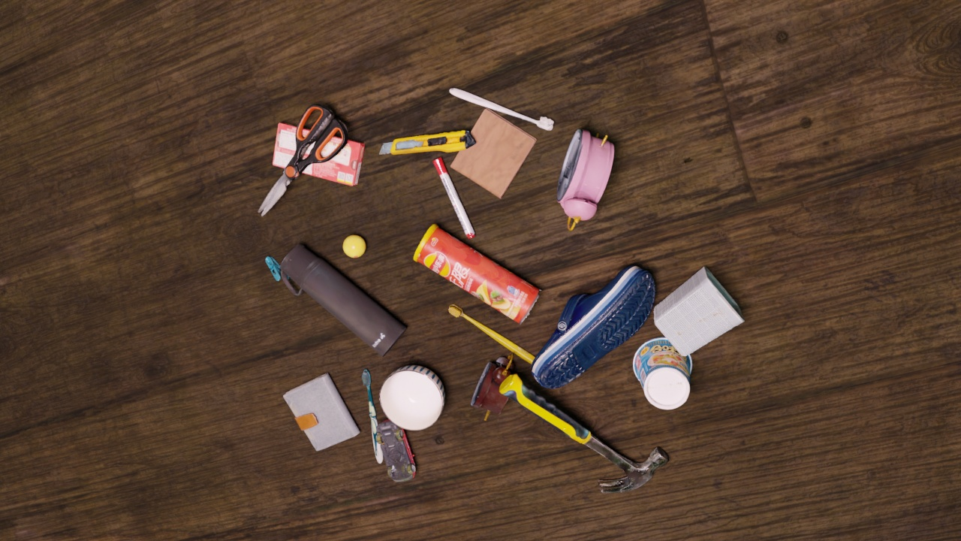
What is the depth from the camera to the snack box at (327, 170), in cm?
119.0
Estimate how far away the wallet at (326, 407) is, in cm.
130.5
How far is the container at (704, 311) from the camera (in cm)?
110.0
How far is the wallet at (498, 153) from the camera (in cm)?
113.6
